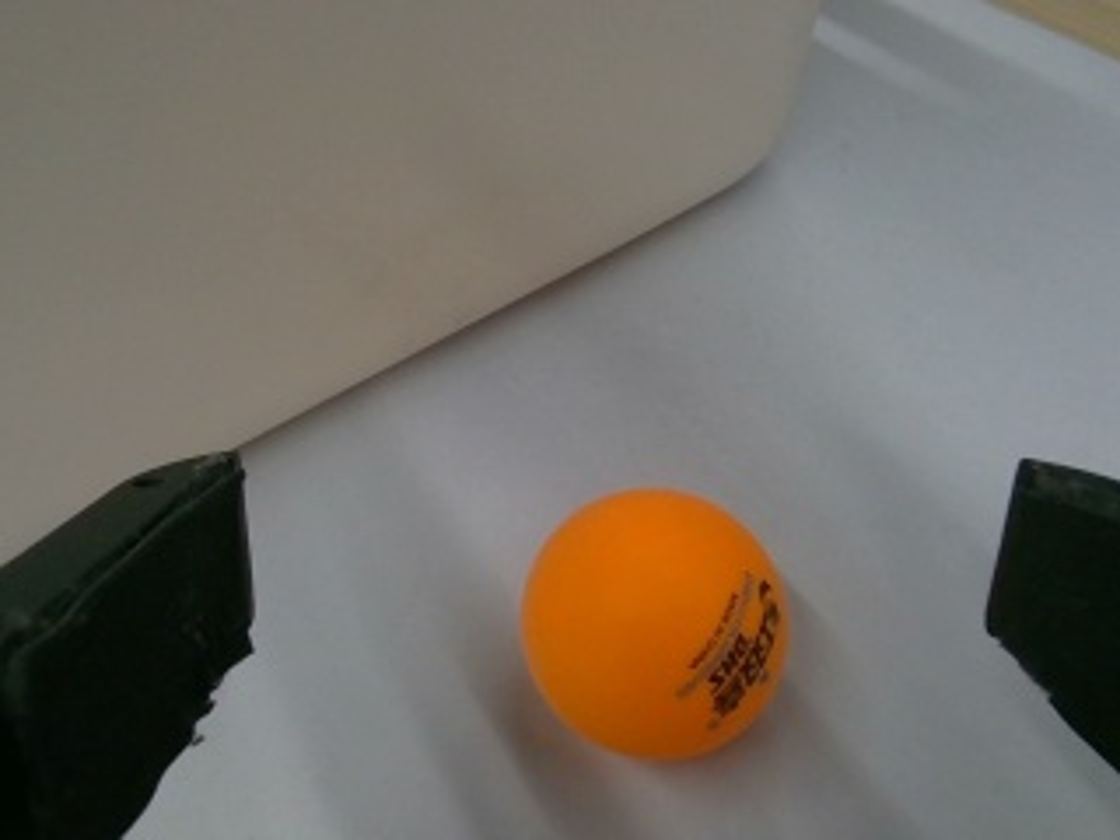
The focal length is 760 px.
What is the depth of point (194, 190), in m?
0.112
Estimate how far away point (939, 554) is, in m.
0.143
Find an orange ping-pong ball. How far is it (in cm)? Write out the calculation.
Pixel: (656, 621)
Opposite edges: (654, 491), (654, 761)
Size in the image = 761 - 491 = 270 px
Real size ≈ 3.8 cm
Distance from the camera = focal length * real size / size in the image = 760 * 3.8 / 270 = 10.7 cm
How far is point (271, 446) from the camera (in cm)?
16.6
